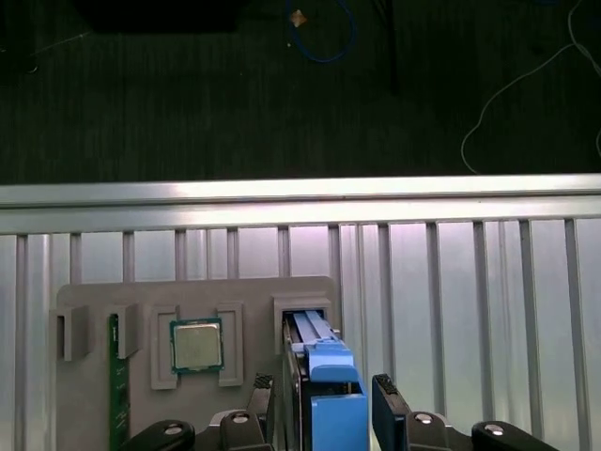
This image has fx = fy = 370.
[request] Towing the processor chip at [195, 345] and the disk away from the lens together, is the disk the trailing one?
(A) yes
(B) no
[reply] (A) yes
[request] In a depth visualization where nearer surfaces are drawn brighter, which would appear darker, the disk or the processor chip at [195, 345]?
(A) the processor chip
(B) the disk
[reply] (A) the processor chip
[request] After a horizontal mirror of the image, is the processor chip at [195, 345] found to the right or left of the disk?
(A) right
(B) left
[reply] (A) right
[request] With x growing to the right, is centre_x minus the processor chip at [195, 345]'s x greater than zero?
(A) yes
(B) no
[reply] (A) yes
